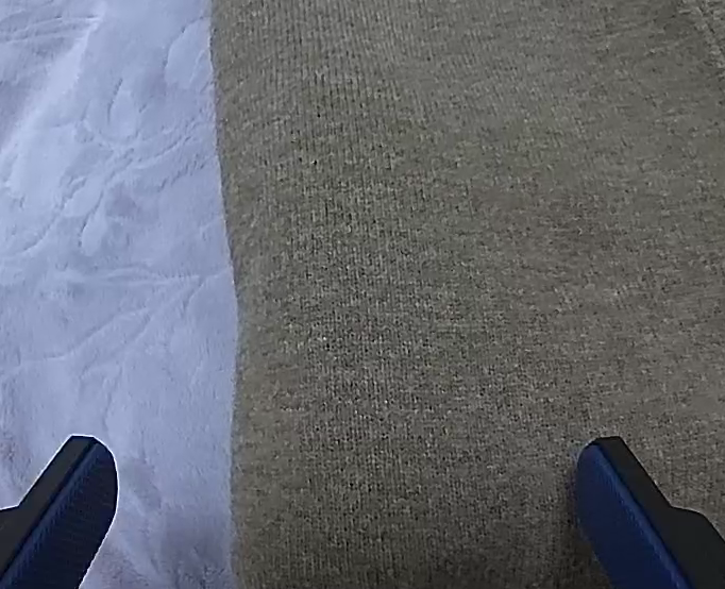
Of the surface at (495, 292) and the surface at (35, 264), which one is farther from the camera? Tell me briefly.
The surface at (35, 264) is farther.
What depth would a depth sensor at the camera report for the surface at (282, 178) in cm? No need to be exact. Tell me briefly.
Maybe 15 centimetres.
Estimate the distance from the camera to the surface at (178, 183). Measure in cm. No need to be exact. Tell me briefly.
I'd say 20 centimetres.
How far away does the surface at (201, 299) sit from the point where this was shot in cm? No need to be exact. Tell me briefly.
Approximately 19 centimetres.
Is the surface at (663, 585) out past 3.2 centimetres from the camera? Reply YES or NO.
YES
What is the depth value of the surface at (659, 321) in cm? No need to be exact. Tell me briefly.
The camera is 14 centimetres from the surface at (659, 321).
